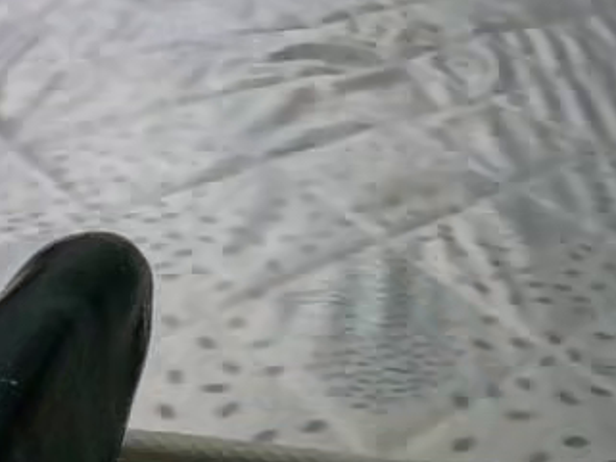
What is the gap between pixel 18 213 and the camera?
39.0 cm

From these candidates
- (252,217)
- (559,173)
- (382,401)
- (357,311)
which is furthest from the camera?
(559,173)

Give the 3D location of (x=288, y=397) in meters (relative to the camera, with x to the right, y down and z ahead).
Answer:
(-0.007, 0.062, 0.289)

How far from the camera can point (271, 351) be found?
0.309 m

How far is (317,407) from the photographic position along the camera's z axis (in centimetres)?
28.5

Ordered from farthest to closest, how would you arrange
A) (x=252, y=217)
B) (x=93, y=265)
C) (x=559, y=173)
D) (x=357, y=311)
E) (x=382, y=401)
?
(x=559, y=173)
(x=252, y=217)
(x=357, y=311)
(x=382, y=401)
(x=93, y=265)

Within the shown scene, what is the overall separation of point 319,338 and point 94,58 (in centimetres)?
33.6

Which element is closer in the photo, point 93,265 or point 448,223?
point 93,265

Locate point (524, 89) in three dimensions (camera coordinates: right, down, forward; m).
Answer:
(0.159, -0.104, 0.563)

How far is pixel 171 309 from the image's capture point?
32.9cm

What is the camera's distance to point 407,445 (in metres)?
0.273

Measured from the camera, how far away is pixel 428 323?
0.329 m

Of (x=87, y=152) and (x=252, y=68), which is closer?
(x=87, y=152)

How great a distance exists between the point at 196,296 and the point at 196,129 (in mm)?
168

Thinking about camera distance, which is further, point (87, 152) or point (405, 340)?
point (87, 152)

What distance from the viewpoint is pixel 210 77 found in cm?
54.6

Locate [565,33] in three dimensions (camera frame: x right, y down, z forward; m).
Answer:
(0.228, -0.175, 0.680)

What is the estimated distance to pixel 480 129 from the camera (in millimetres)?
500

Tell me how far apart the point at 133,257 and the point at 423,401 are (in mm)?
211

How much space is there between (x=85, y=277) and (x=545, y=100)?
0.511 meters

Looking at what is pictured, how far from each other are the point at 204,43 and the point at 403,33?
167mm

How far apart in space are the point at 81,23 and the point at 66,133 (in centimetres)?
19.3

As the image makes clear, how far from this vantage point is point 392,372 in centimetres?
30.3
